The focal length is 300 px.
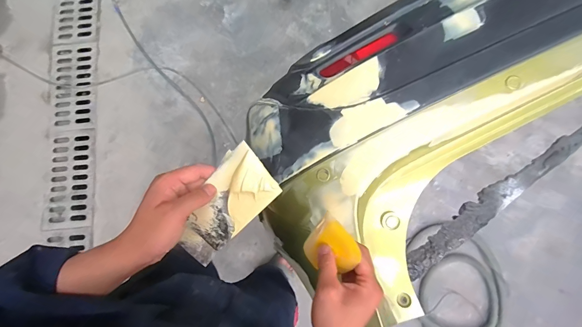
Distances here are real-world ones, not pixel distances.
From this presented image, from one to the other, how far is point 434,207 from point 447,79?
115.8 centimetres

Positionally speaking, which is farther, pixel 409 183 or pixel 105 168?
pixel 105 168

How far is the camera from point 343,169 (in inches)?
22.38

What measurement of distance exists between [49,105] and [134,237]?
174.4 centimetres

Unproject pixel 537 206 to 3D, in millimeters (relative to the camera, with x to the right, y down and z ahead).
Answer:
(1148, 200, 1419)

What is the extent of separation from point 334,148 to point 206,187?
0.283 metres

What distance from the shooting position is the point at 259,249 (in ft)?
4.791

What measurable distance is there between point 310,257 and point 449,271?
1274 mm

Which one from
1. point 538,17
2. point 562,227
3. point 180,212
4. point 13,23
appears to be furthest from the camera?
point 13,23

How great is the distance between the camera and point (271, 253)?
145.5cm

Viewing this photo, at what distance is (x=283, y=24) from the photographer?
169.8 centimetres

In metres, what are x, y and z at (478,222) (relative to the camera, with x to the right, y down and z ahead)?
(0.387, 0.121, 0.631)

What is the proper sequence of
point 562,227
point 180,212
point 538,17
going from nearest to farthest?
point 180,212 → point 538,17 → point 562,227

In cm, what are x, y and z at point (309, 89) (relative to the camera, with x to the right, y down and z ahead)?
(3.9, -15.5, 64.0)

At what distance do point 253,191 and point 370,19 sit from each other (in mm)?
479

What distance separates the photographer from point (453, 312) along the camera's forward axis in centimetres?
142.4

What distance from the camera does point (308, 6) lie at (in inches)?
67.33

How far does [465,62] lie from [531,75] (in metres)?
0.105

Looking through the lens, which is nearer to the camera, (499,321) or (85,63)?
(499,321)

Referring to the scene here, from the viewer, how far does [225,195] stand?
380 millimetres

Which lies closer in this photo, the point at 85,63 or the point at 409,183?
the point at 409,183

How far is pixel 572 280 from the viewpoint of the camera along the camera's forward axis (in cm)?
139.9

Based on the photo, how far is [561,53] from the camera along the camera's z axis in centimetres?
51.5
